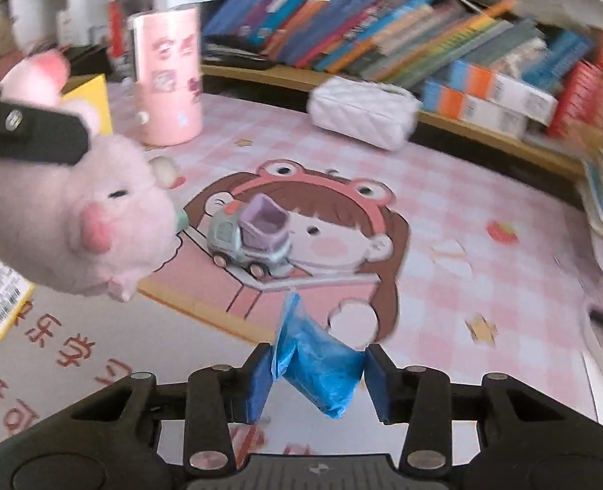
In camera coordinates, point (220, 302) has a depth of 24.5 cm.
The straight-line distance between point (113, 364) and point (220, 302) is 8.4 cm.
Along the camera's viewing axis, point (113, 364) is 20.0 cm out.
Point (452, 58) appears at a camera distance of 44.4 cm.
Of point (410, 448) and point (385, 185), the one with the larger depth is point (385, 185).
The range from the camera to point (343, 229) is 31.3 cm.
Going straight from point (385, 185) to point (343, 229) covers 9.3 cm.
